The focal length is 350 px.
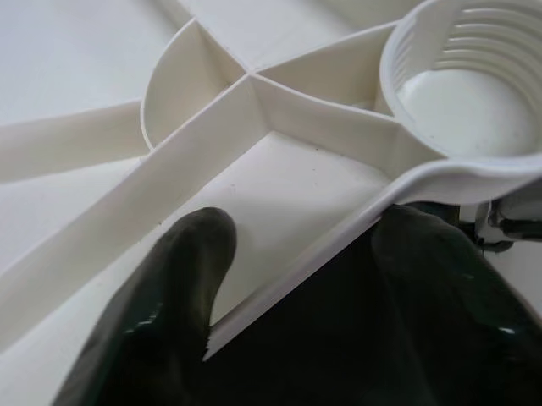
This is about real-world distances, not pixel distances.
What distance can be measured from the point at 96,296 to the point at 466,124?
145 mm

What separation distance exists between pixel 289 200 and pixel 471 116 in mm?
68

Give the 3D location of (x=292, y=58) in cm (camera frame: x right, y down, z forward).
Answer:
(0.6, -5.0, 11.9)

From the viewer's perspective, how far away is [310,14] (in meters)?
0.123

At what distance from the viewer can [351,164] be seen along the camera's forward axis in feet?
0.404

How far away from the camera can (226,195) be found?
0.419ft

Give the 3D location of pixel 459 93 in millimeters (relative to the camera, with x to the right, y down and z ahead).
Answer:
(64, -38, 117)

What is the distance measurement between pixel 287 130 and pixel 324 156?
0.057 feet

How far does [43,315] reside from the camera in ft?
0.424

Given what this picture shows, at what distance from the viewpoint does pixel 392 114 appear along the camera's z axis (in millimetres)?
93

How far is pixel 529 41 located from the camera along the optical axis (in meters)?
0.092

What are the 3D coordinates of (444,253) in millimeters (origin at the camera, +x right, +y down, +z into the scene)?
(34, 10, 68)

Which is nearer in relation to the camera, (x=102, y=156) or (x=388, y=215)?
(x=388, y=215)

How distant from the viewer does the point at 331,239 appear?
0.090 metres

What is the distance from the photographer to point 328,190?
0.399 feet

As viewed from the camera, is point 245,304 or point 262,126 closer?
point 245,304

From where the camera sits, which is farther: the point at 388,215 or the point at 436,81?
the point at 436,81

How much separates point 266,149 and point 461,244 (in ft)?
0.263

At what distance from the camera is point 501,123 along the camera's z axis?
0.363 feet
